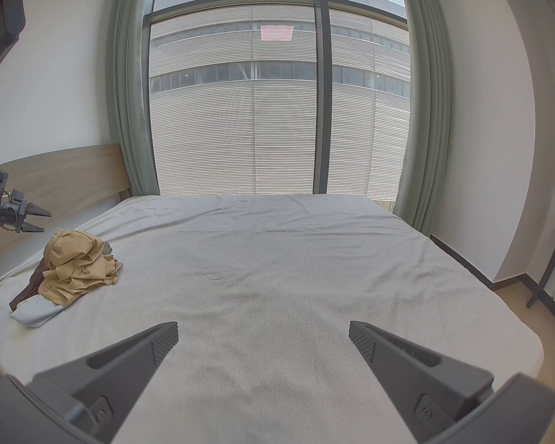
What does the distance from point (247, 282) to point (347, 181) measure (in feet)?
4.212

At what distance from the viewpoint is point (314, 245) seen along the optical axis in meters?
0.675

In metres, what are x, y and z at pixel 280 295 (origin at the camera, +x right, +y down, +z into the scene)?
(0.008, 0.179, 0.434)

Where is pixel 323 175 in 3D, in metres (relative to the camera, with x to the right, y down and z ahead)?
(0.357, -0.358, 1.402)

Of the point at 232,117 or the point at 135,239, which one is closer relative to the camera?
the point at 135,239

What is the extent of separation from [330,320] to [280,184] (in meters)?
1.300

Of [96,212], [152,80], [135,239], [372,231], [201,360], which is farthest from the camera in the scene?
[152,80]

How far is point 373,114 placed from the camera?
4.181 feet

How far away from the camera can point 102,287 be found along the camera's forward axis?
1.290ft

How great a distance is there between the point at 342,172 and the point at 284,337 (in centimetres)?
137.3

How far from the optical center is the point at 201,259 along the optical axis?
22.25 inches

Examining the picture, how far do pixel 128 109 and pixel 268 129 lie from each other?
111.9 cm

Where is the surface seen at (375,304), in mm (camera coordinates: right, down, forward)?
(241, 196, 397)

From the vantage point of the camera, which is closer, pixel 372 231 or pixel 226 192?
pixel 372 231

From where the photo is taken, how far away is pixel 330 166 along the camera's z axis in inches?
55.51

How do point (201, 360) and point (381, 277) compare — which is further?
point (381, 277)

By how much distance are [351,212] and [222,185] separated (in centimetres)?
104.0

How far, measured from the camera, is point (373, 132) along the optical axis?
1321 millimetres

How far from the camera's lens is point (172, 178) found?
1448 millimetres

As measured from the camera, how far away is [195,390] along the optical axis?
8.36 inches

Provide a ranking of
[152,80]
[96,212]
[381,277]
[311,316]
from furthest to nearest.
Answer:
[152,80], [96,212], [381,277], [311,316]

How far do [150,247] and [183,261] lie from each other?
19.6 centimetres

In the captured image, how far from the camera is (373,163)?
141.3 centimetres
